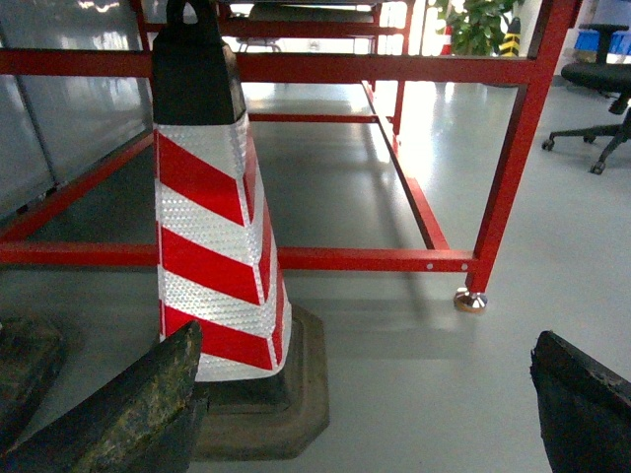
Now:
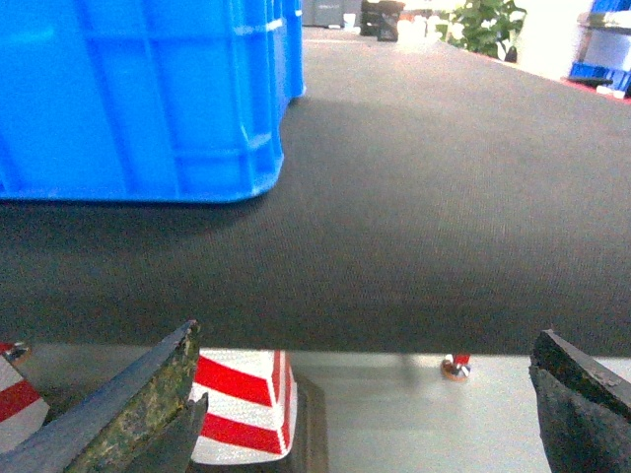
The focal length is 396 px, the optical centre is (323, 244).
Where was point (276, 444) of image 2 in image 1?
[266, 357]
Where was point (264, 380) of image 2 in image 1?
[250, 268]
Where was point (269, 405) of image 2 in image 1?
[257, 302]
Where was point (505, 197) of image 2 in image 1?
out of view
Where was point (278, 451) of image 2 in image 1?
[269, 366]
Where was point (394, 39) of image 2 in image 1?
out of view
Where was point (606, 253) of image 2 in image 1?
out of view
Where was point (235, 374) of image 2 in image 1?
[213, 256]
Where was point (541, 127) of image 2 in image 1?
out of view
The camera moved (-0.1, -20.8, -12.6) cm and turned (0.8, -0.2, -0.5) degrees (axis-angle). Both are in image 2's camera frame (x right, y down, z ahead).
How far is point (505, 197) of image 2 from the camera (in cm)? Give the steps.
Match in image 1: out of view, so can't triangulate
Depth by eye ≈ 25.0 cm
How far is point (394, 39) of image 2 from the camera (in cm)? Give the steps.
Match in image 1: out of view, so can't triangulate
Depth by eye ≈ 137.7 cm
